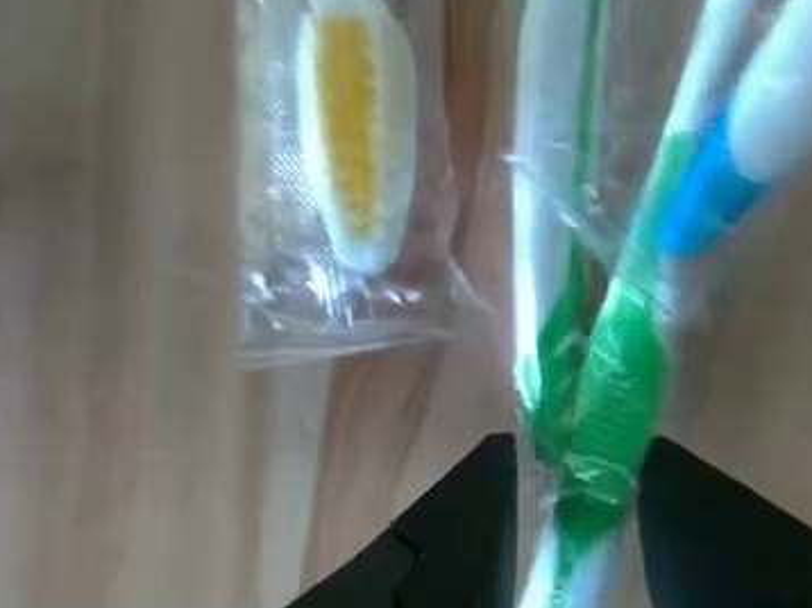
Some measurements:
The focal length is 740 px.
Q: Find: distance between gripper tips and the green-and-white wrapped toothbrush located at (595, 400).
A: about 12 mm
